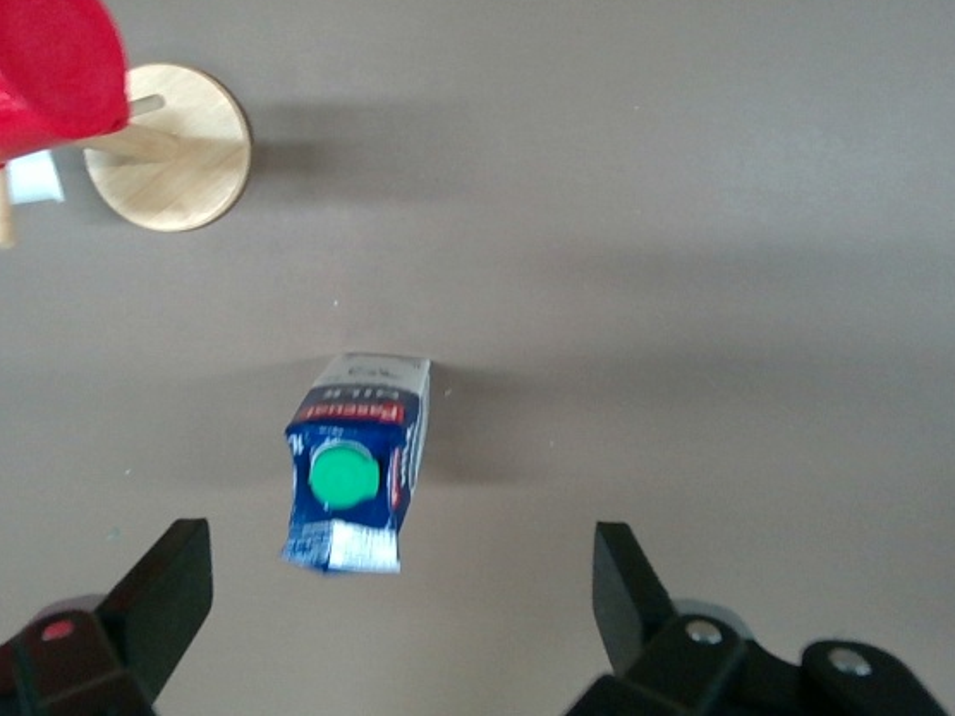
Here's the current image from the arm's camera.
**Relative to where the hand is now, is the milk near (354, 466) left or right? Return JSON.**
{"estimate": "left"}

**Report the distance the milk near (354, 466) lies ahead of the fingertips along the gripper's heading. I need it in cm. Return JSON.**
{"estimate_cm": 17.8}

